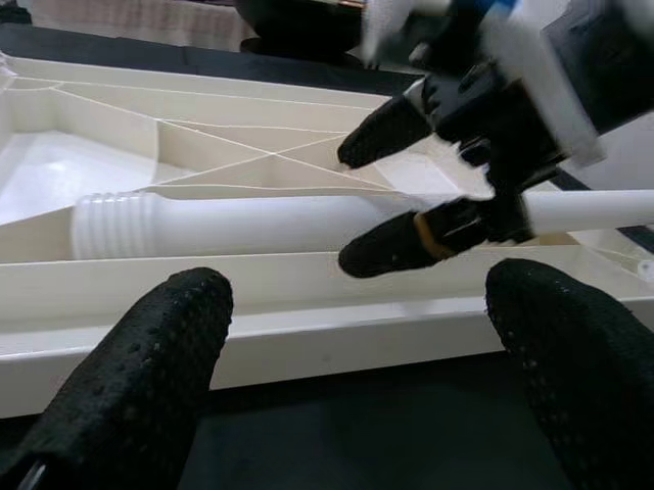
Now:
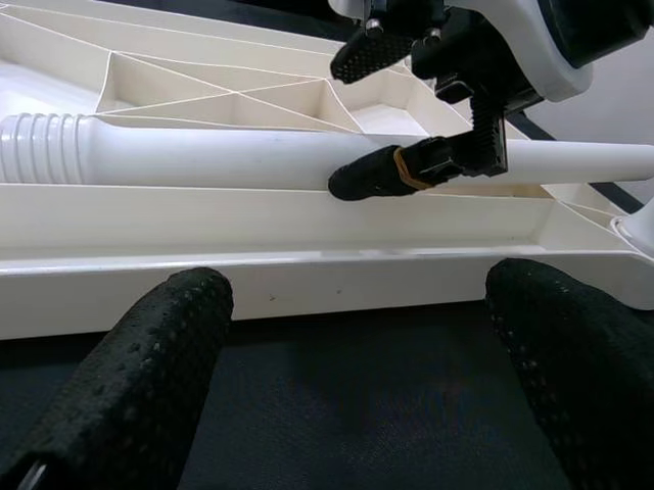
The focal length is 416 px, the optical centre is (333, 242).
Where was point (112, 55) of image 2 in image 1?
[158, 123]
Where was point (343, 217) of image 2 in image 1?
hidden
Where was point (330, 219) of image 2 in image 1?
hidden
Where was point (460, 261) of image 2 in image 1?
hidden
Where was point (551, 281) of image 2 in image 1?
on the gripper
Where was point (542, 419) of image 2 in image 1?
on the gripper
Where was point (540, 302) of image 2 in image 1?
on the gripper
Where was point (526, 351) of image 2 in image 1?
on the gripper
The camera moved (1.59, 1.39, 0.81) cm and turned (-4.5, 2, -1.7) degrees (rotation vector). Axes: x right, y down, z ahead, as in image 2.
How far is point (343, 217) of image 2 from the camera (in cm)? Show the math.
Match in image 1: hidden, so can't triangulate
Estimated depth ≈ 20.8 cm
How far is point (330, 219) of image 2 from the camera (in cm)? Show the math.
Match in image 1: hidden, so can't triangulate
Estimated depth ≈ 20.6 cm
